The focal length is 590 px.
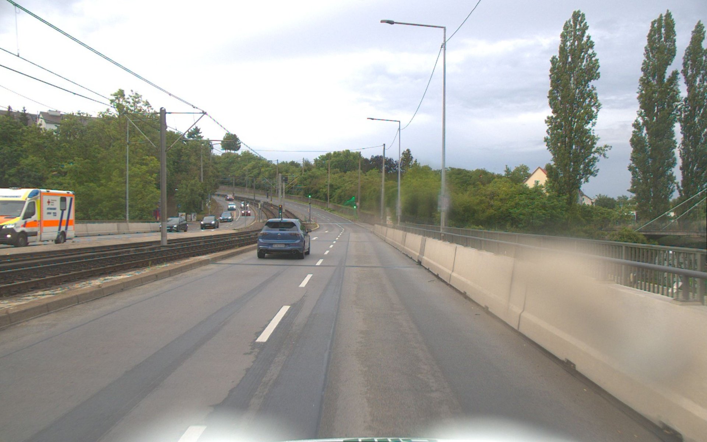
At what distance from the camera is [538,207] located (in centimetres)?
6588

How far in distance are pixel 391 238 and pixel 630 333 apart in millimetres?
31711

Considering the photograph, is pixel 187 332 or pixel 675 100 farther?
pixel 675 100

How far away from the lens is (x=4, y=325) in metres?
7.86

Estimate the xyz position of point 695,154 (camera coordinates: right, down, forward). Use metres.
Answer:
(41.44, -7.44, 73.38)

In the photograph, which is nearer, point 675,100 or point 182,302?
point 182,302

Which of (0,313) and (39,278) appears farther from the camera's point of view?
(39,278)

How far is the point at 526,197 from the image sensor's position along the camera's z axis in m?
67.4

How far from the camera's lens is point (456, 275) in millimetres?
13923

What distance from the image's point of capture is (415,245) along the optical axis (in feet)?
77.9

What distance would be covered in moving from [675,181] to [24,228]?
237 feet

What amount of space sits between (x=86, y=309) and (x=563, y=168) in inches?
2822

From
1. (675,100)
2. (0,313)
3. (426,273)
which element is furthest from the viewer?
(675,100)

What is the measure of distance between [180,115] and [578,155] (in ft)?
194

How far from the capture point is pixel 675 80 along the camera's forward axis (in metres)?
73.5

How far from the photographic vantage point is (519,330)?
27.8ft

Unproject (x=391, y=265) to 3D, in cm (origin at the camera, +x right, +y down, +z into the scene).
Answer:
(112, 157, 2054)

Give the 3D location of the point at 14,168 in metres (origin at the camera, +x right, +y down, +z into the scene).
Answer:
(-40.32, -5.51, 69.63)

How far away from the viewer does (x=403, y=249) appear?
27.9 m

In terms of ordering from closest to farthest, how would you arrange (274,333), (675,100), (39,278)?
(274,333), (39,278), (675,100)

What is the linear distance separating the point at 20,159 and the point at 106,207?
50.2ft

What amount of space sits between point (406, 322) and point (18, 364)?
515 cm

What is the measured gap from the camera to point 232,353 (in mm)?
6745
